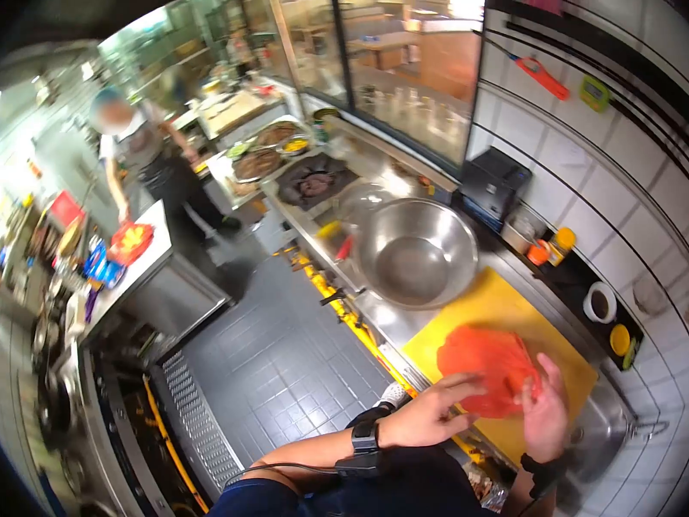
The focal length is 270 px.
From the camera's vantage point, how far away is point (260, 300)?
1.627 m

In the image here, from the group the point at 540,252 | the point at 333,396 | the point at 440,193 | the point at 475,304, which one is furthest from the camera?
the point at 333,396

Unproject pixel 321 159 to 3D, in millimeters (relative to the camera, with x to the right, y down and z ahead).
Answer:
(-112, -469, 1190)

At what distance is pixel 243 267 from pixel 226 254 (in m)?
0.449

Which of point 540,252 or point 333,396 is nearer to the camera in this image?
point 540,252

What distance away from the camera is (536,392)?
287mm

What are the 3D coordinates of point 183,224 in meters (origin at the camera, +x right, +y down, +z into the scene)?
(-1.244, -0.257, 1.750)

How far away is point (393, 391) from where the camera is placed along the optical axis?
49.24 inches

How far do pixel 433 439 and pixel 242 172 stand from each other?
1374 mm

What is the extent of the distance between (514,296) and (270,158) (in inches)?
50.11

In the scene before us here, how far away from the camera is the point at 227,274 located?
177.5 centimetres

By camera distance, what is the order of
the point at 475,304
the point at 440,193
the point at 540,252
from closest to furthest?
the point at 540,252 < the point at 475,304 < the point at 440,193

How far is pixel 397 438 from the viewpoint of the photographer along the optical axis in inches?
11.15

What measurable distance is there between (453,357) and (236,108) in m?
2.209

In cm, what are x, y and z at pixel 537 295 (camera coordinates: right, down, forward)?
(61.8, 12.4, 68.2)

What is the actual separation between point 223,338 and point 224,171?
1.051m

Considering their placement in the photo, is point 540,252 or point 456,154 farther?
point 456,154

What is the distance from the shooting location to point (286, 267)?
1.661m

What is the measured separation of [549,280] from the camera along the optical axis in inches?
23.08

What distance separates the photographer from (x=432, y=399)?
29.8cm

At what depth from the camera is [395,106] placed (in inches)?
38.56

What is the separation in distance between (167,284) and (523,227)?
1549mm

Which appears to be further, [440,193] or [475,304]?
[440,193]
